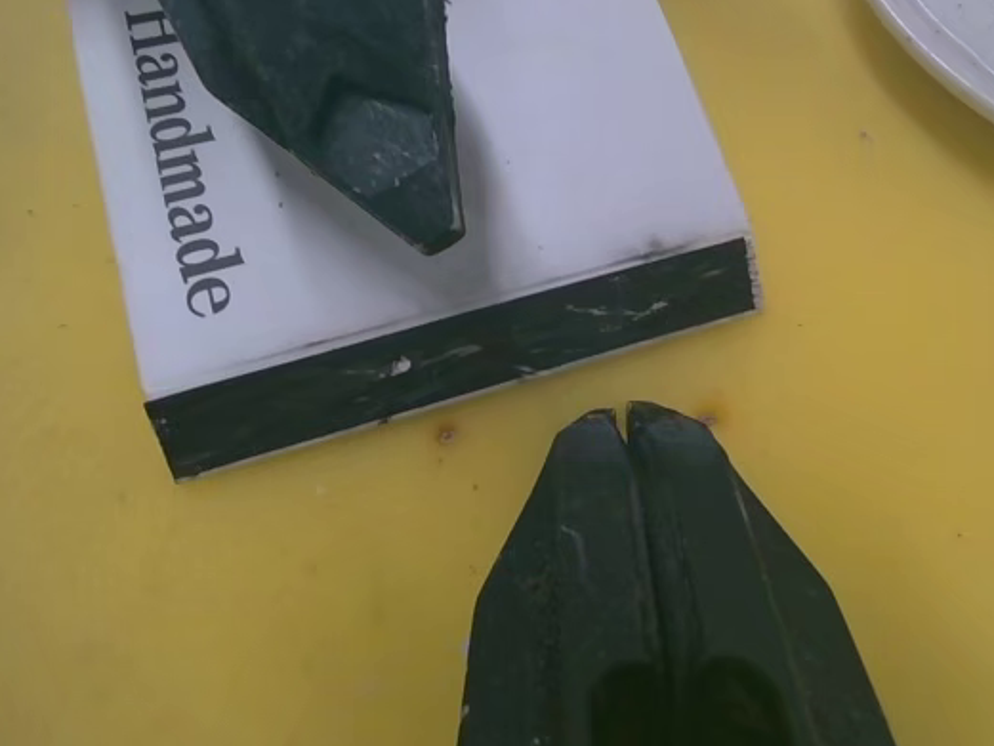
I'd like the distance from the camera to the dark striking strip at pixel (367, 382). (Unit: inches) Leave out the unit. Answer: 4.0
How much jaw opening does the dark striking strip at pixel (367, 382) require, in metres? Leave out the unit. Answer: 0.010
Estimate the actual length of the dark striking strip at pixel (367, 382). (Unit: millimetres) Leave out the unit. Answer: 85
